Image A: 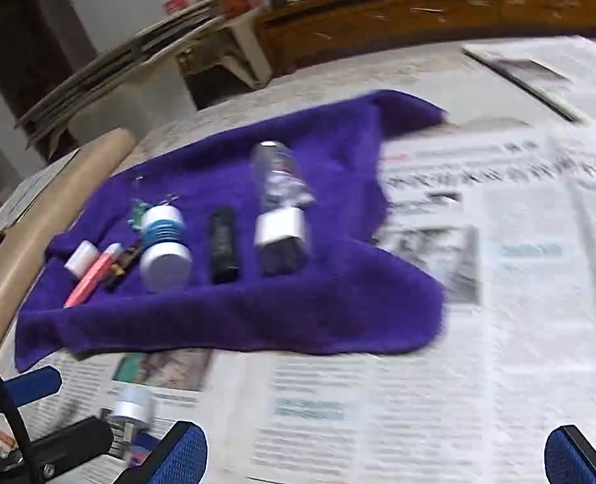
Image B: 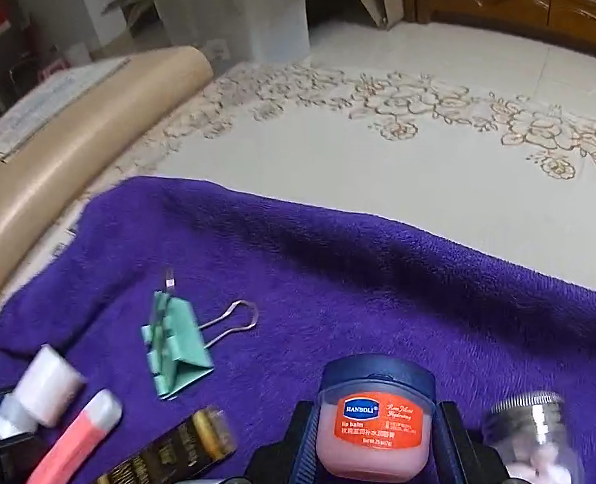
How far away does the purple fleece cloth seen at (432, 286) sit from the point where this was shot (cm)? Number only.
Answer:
14.6
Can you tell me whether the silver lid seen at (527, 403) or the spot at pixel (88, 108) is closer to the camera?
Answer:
silver lid seen at (527, 403)
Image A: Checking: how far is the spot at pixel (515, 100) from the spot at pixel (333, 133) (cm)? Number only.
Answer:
17.6
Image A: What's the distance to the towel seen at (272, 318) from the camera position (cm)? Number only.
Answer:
19.9
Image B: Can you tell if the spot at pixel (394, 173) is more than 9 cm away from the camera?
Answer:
Yes.
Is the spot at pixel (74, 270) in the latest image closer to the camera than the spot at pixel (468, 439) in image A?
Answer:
No.
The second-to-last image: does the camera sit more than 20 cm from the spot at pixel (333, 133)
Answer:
Yes.
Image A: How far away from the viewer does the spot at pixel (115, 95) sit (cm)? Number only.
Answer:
138.2
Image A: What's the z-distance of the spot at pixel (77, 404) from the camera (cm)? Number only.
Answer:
24.8
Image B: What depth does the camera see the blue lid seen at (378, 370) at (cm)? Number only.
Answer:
10.8
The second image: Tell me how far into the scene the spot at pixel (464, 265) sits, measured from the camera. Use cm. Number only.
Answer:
13.6
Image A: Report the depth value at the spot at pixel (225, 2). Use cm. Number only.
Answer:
194.8
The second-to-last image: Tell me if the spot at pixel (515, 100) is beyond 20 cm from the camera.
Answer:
Yes.
